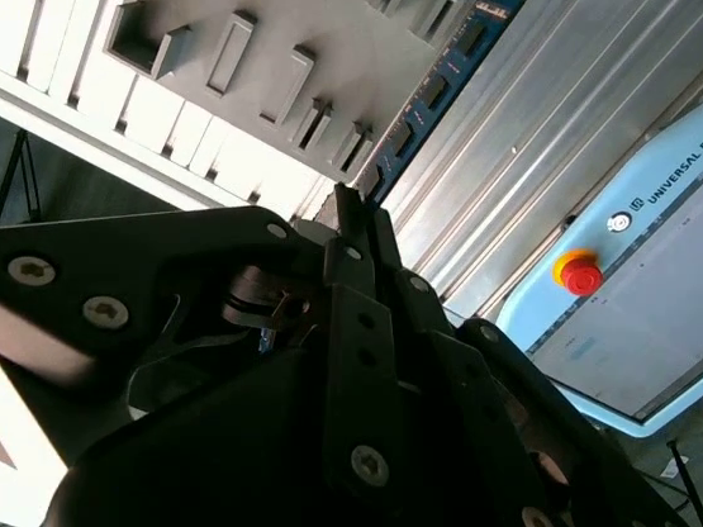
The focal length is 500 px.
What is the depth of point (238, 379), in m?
0.078
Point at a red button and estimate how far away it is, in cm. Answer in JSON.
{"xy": [582, 276], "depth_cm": 39.1}
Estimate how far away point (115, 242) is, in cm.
8.9
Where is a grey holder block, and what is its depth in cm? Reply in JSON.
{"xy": [238, 29], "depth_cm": 34.3}
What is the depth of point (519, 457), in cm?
8.0
